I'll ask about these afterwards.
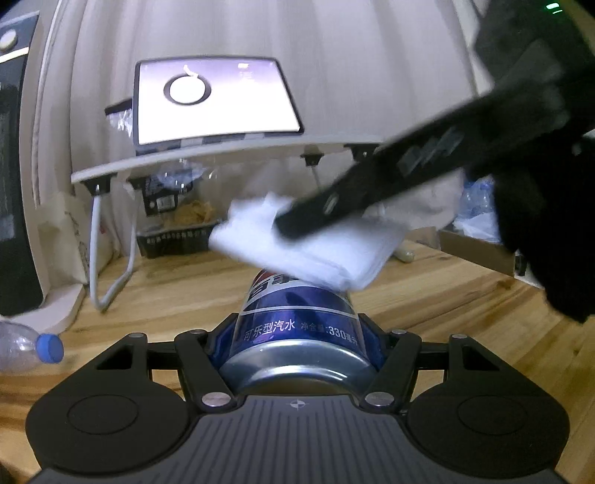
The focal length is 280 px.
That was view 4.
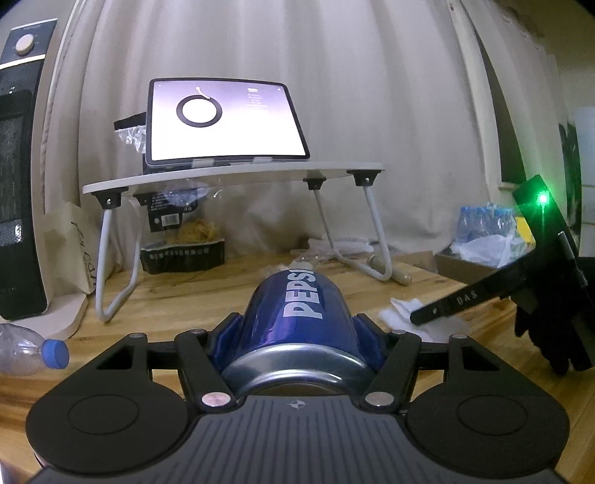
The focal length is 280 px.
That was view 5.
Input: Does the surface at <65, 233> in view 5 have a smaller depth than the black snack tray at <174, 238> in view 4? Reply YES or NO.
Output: YES
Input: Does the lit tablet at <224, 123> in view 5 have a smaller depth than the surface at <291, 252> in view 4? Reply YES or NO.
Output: NO
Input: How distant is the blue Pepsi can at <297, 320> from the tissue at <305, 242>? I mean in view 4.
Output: 4.7 centimetres
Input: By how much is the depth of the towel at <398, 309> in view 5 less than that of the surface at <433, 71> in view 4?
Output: 39.9 centimetres
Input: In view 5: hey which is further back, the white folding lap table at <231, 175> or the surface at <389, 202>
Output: The surface at <389, 202>
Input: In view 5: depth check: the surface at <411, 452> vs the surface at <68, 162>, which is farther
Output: The surface at <68, 162>
